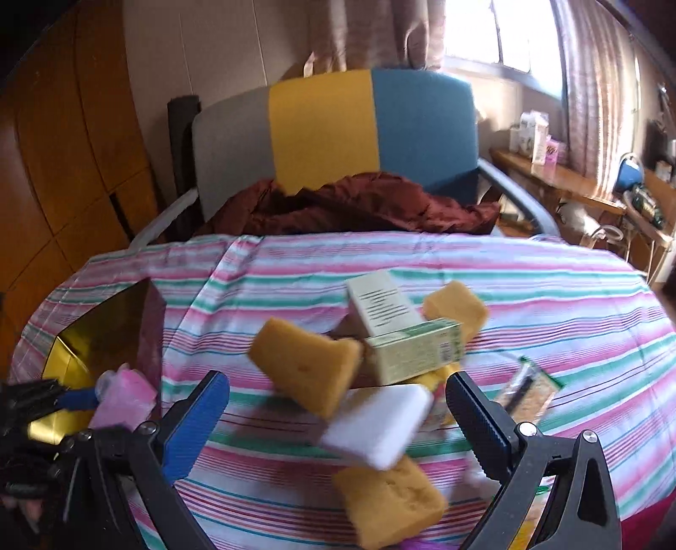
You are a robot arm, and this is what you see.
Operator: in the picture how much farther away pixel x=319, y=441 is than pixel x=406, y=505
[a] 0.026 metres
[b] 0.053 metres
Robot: b
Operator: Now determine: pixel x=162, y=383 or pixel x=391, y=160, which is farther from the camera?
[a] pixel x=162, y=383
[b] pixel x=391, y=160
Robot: b
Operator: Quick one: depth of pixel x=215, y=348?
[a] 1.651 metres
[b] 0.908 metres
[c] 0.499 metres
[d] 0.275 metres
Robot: d
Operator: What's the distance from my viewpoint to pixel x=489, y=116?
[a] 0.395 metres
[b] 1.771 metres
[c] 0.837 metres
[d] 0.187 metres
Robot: c
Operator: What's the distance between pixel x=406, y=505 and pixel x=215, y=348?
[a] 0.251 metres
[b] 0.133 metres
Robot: a
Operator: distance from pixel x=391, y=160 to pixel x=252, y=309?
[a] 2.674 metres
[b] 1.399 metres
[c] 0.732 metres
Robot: c
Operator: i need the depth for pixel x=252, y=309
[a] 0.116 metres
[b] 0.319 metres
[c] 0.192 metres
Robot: b
